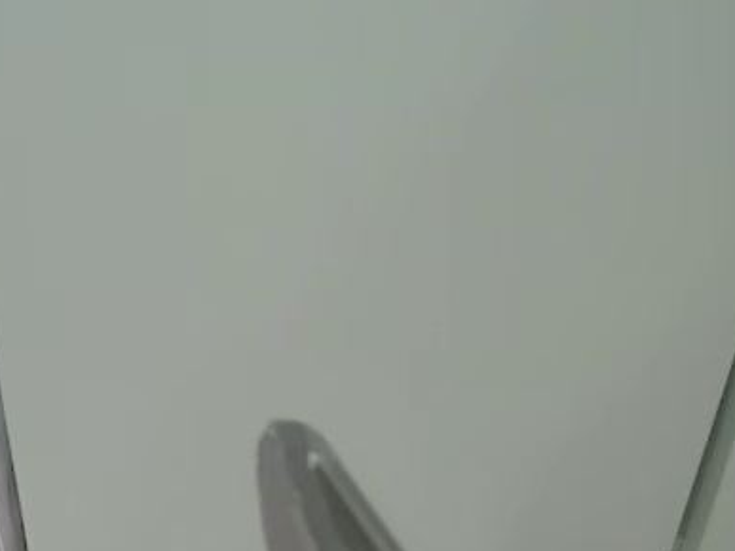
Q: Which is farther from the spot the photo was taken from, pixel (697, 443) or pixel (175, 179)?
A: Pixel (697, 443).
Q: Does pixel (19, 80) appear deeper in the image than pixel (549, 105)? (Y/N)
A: N.
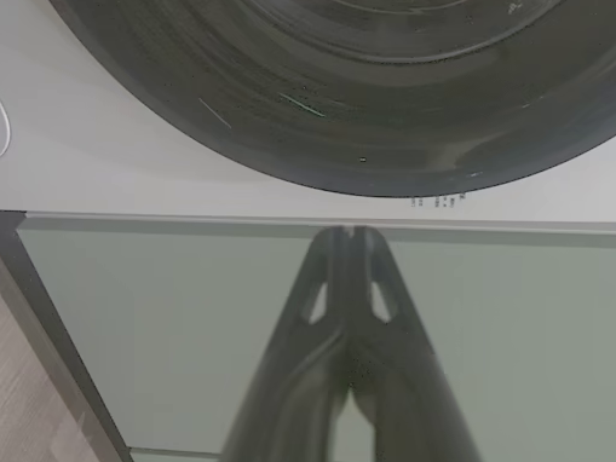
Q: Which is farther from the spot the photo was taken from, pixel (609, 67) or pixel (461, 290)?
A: Pixel (461, 290).
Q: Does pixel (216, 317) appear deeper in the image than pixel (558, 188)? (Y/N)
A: Y.
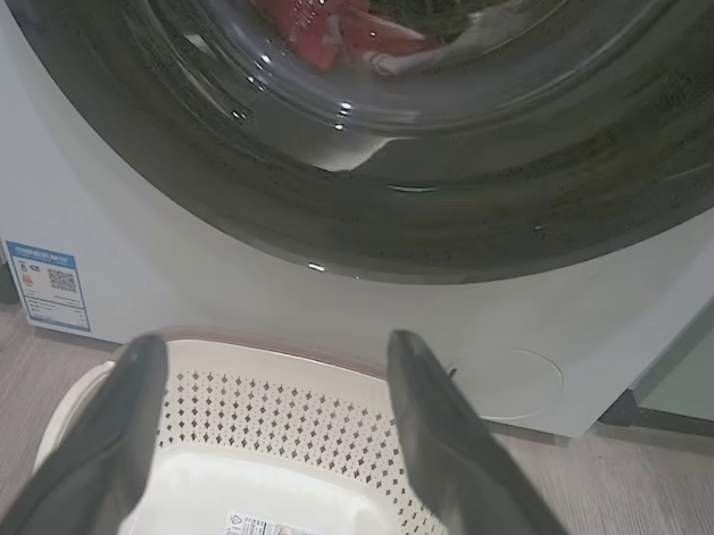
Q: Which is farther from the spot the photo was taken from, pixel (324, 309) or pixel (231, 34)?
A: Pixel (324, 309).
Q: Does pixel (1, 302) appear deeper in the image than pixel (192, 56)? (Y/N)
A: Y.
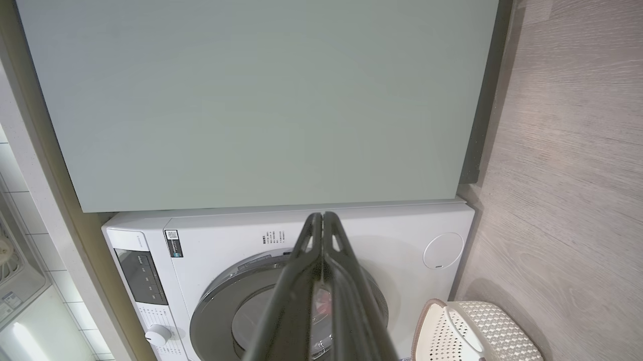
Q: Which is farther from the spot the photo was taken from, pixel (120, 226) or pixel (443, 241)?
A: Pixel (443, 241).
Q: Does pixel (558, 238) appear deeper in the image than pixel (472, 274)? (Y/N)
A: N.
